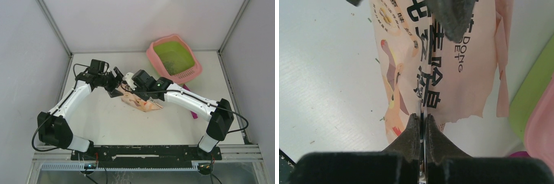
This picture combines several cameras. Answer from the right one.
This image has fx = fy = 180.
Measured from the fingertips, the bag seen at x=462, y=81 is 48 millimeters away.
